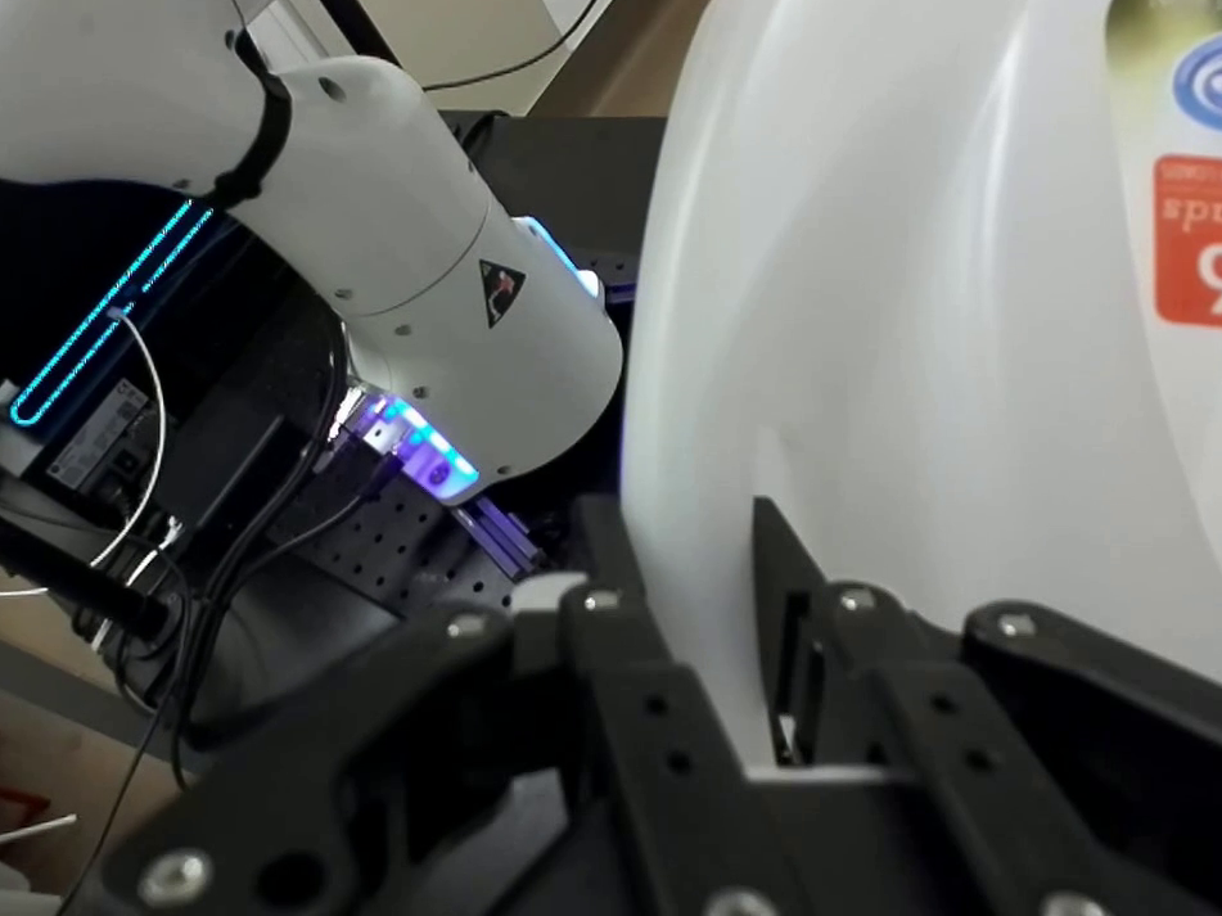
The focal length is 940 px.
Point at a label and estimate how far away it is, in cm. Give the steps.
Position in the image: (85, 451)
Edge pixels: (60, 482), (135, 388)
Apparent size = sqrt((135 - 60)**2 + (482 - 388)**2) = 120 px
Physical size ~ 10.0 cm
Depth = focal length * physical size / apparent size = 940 * 10.0 / 120 = 78.3 cm
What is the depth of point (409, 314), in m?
0.497
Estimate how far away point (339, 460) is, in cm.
61.5
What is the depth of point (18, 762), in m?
1.874
